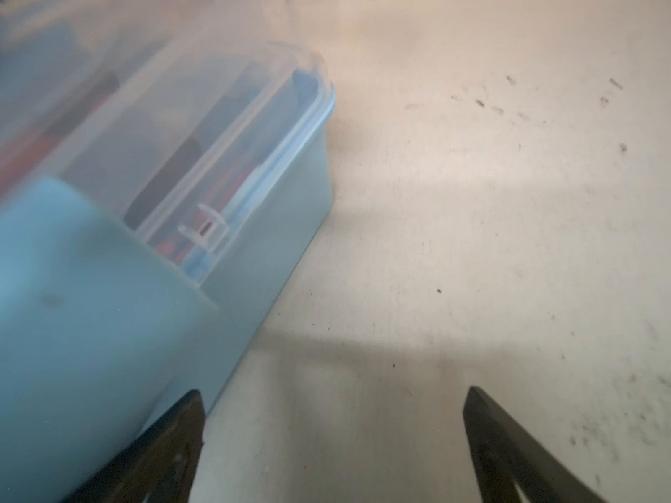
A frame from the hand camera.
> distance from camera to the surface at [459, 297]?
15.2 cm
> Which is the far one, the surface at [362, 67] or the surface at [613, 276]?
the surface at [362, 67]
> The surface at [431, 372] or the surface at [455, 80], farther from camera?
the surface at [455, 80]
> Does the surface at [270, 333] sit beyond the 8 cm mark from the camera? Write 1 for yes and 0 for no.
1
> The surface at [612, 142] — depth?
19.5 cm
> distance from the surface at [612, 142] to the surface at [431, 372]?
19.2 cm
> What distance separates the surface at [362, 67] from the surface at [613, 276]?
24.0 cm
